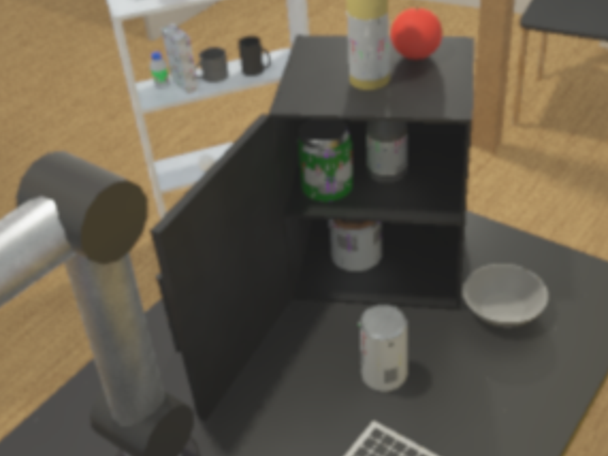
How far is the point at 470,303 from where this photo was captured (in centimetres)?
133.6

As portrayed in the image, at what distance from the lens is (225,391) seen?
126.1 centimetres

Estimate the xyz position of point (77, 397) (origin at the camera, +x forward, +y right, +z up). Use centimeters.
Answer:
(128.4, -34.5, -26.0)

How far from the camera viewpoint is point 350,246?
1.400 m

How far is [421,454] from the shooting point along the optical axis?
3.742 ft

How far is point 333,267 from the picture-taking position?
1.454 m

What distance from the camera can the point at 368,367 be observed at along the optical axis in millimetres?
1226

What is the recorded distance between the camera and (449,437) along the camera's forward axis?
1178 mm

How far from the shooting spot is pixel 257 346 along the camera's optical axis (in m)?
1.326

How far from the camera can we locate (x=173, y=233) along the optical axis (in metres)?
1.021
